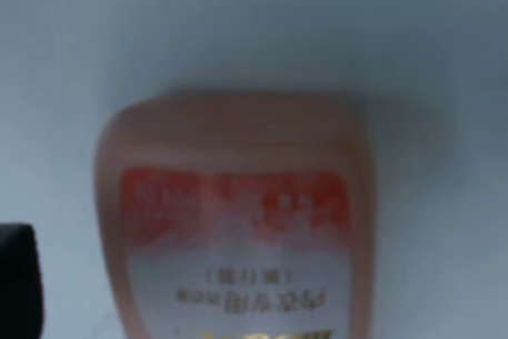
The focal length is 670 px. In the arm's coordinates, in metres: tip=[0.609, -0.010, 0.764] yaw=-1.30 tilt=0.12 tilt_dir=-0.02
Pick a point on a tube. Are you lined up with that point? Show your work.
Tube: at (237, 212)
Where the gripper would land: (282, 254)
Gap right in the picture ≈ -0.008 m
Gap up in the picture ≈ 0.008 m
Picture right, in the arm's axes = (cos(yaw), sin(yaw)) = (cos(-1.30), sin(-1.30)) = (0.267, -0.964)
Picture up, in the arm's axes = (-sin(yaw), cos(yaw)) = (0.964, 0.267)
Move = gap right × picture right + gap up × picture up = -0.008 × (0.267, -0.964) + 0.008 × (0.964, 0.267) = (0.006, 0.010) m
Goal = tip + move = (0.609, -0.010) + (0.006, 0.010) = (0.615, 0.000) m
Length of the move = √(0.006² + 0.010²) = 0.012 m
Lined up (within 0.02 m)? 0.012 < 0.02, so yes
